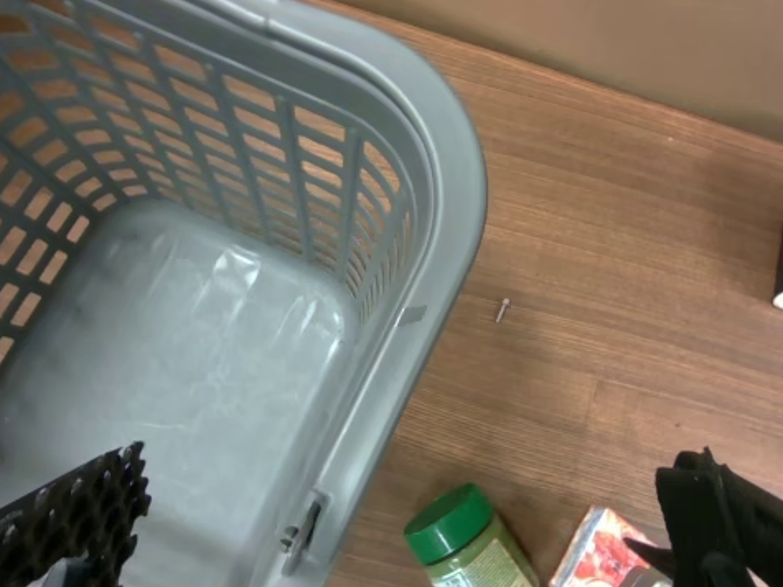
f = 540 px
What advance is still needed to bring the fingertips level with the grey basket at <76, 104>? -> The grey basket at <76, 104>: 267 mm.
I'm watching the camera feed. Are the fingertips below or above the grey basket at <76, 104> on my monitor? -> In the picture, the fingertips are below the grey basket at <76, 104>.
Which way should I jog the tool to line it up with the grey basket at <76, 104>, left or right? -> Left, as far as I can tell.
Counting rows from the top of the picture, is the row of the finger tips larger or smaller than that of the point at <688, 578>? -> The row number is smaller for the finger tips.
